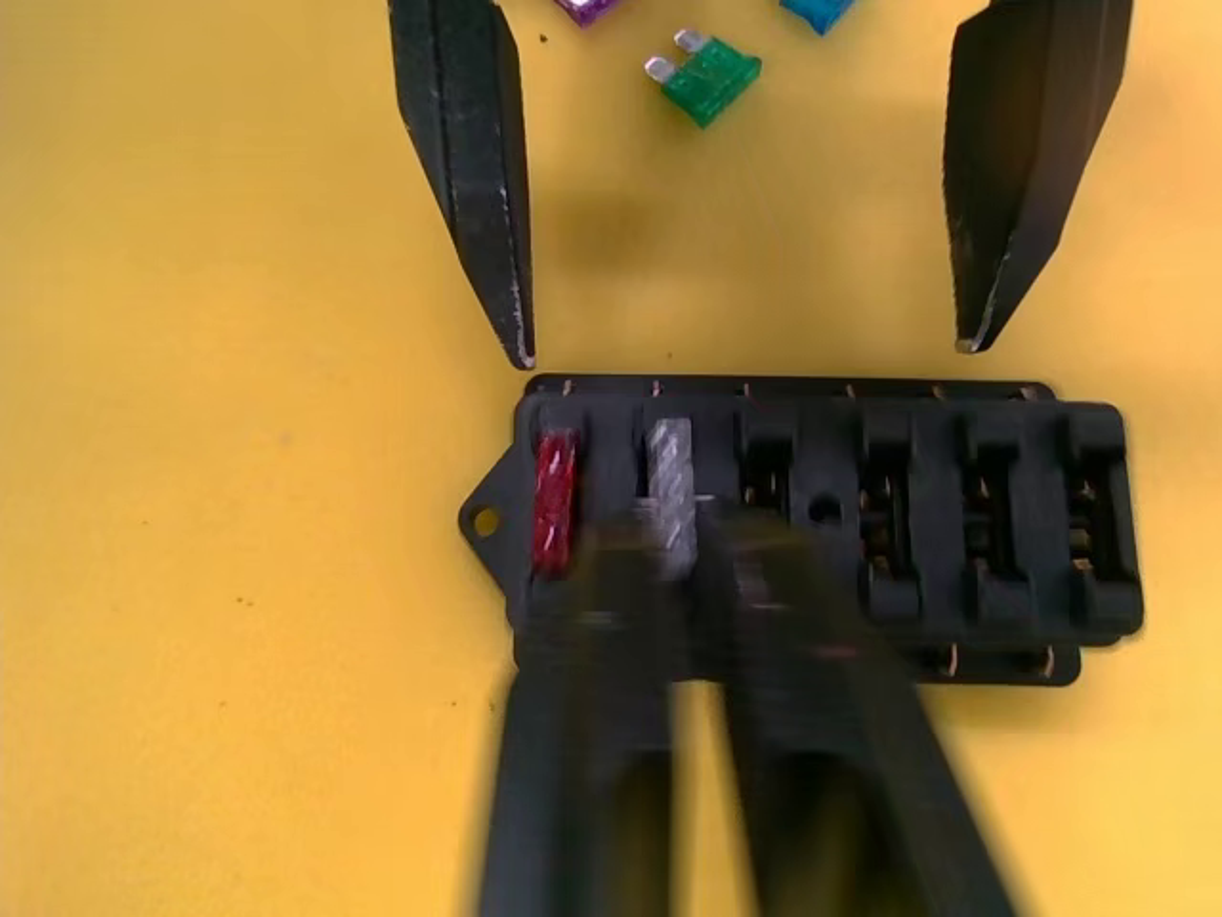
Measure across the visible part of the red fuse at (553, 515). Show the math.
Real span: about 2.0 cm
Endpoints: (550, 578), (559, 431)
Apparent span = sqrt((559 - 550)^2 + (578 - 431)^2) = 147 px
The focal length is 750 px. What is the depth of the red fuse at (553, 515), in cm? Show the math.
Depth = focal length * real span / apparent span = 750 * 2.0 / 147 = 10.2 cm
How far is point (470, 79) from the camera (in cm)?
9.9
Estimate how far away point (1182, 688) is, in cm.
12.3
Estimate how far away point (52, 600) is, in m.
0.12
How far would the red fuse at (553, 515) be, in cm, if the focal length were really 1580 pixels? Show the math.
Depth = focal length * real span / apparent span = 1580 * 2.0 / 147 = 21.5 cm
